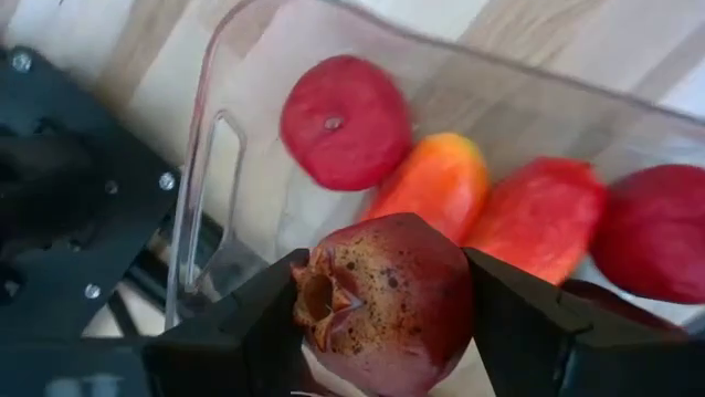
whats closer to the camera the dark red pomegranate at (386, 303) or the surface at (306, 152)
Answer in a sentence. Depth-wise, of the dark red pomegranate at (386, 303) and the surface at (306, 152), the nearer is the dark red pomegranate at (386, 303).
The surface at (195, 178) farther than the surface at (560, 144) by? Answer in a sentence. The depth gap between the surface at (560, 144) and the farther surface at (195, 178) is 1.4 in.
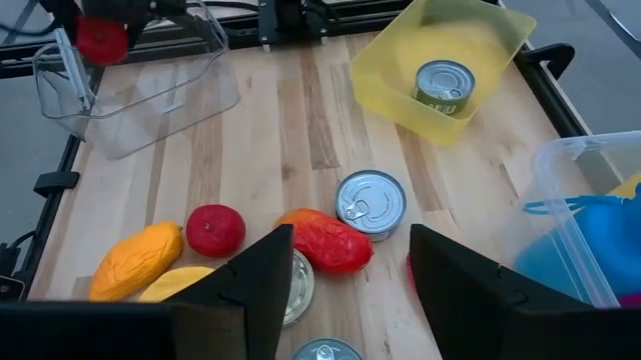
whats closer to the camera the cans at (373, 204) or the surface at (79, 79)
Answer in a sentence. Depth-wise, of the cans at (373, 204) and the surface at (79, 79), the nearer is the cans at (373, 204).
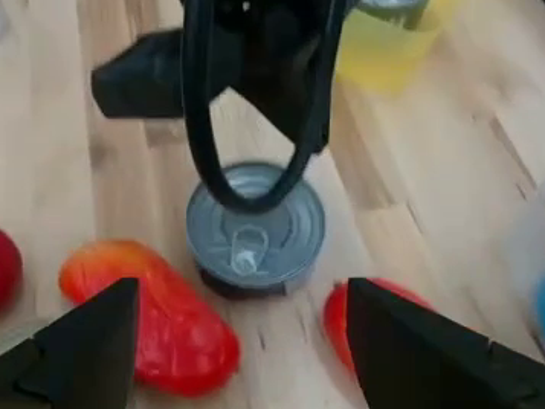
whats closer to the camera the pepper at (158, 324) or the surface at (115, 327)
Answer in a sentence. Depth-wise, of the pepper at (158, 324) and the surface at (115, 327), the nearer is the surface at (115, 327).
